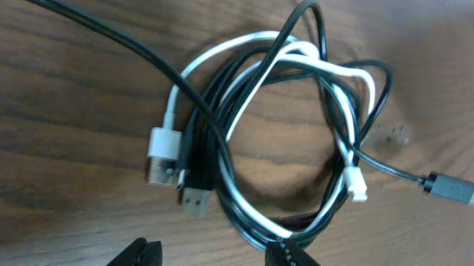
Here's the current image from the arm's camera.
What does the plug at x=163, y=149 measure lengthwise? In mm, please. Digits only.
26
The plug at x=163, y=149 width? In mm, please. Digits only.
13
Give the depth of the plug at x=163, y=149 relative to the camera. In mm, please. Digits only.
131
